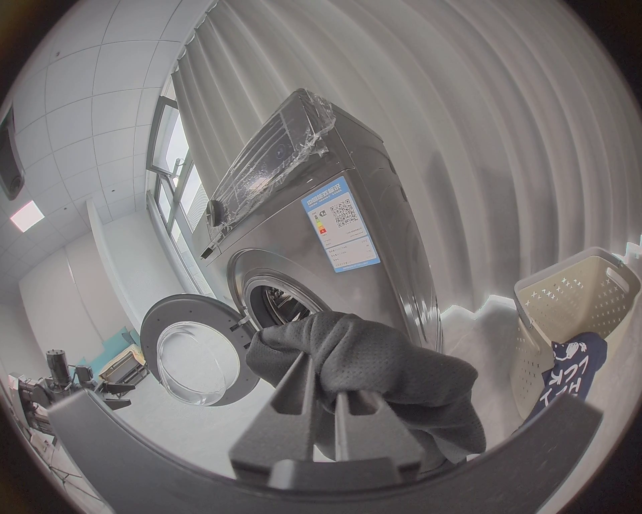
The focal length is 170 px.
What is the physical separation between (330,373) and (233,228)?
1.117ft

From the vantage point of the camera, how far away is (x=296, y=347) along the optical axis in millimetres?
86

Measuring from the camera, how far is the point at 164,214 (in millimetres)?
2799

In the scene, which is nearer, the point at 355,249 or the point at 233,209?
the point at 355,249

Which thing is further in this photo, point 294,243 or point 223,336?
point 223,336

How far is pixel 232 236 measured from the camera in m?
0.347

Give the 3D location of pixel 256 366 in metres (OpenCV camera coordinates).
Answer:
(-0.041, 0.070, 0.096)

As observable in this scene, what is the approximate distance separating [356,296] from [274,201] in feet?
0.603

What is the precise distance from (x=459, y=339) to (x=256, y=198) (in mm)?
886

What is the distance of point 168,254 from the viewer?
2991 millimetres

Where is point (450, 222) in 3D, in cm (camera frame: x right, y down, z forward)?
(51.1, -13.6, 58.4)

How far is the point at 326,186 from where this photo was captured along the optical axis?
0.640 ft

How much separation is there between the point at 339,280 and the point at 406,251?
134 millimetres

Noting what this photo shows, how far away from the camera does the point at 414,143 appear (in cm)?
54.4

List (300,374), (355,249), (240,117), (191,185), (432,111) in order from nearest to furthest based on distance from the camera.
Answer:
(300,374) → (355,249) → (432,111) → (240,117) → (191,185)

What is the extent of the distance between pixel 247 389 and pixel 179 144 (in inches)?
103.71

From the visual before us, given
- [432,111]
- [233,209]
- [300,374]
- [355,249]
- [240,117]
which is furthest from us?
[240,117]

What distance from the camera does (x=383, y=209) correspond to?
23.4 cm

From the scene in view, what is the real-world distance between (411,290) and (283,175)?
0.249m

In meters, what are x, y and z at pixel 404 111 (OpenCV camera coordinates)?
(0.309, -0.539, 0.488)

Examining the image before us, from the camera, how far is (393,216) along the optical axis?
268 mm

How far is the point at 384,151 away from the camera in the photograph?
1.370ft

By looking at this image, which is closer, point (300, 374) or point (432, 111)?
point (300, 374)
